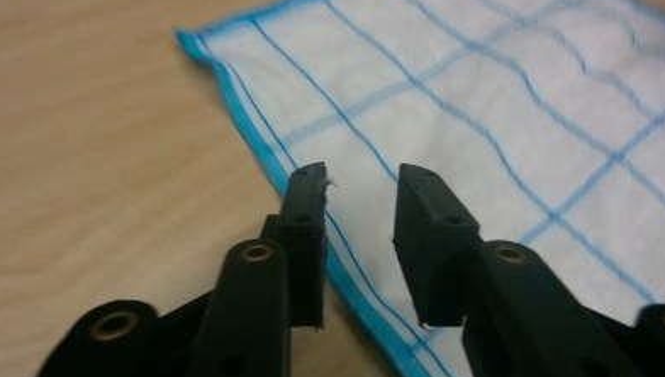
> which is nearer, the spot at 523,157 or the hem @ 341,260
the hem @ 341,260
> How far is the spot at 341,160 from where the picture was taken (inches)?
6.4 inches
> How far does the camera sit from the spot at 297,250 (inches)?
3.0 inches
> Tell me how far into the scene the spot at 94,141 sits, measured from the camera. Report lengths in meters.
0.161 meters
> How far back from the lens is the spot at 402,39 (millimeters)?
211 millimeters
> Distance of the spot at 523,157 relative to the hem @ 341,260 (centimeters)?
9.7 centimeters
